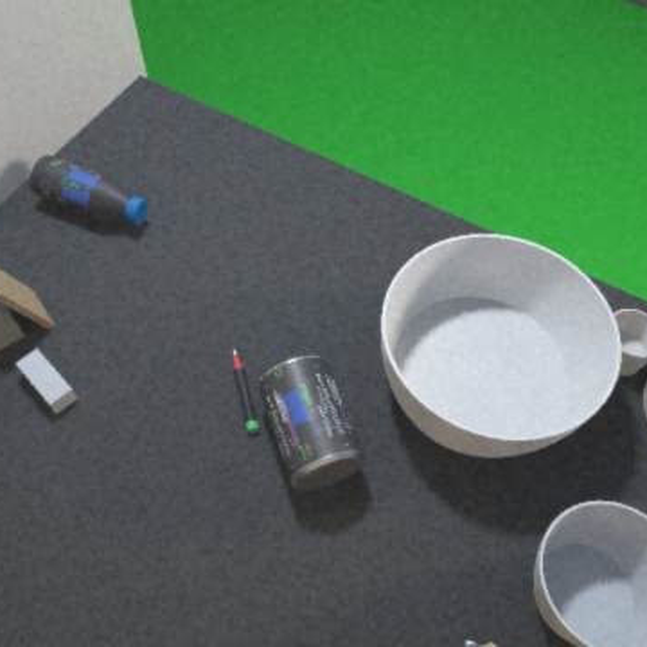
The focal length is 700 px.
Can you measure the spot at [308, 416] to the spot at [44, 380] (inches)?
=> 10.9
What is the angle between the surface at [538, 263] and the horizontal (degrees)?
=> 85
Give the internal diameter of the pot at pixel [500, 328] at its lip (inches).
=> 8.6
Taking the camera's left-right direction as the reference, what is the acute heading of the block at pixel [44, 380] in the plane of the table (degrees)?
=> 46
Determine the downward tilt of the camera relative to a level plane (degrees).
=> 59
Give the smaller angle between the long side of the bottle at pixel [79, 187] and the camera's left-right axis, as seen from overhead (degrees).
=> 24
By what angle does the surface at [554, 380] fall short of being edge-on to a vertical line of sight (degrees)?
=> 90
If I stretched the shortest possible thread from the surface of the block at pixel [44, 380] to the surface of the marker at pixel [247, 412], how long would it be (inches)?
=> 6.4
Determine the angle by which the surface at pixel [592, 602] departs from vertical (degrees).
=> 90
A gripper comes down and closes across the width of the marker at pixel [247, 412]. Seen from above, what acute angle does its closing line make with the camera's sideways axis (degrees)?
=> 18
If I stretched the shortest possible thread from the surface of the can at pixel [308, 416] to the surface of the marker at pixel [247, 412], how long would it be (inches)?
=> 0.7
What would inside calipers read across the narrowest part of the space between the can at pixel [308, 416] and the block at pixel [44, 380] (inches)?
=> 7.4
